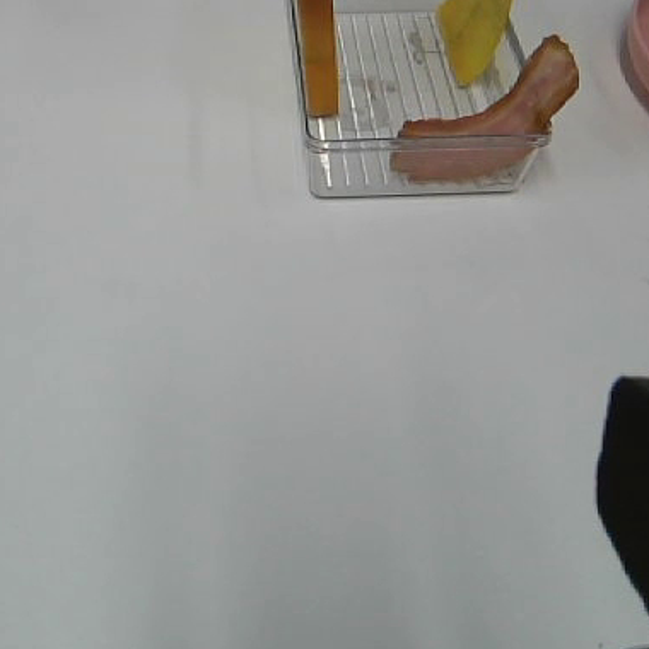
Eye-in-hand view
Input: Give the lateral move that would center the gripper on the bacon strip.
Output: Right by 157 millimeters
Input: how far is the bacon strip in front of gripper along the direction its pointing
Output: 344 millimeters
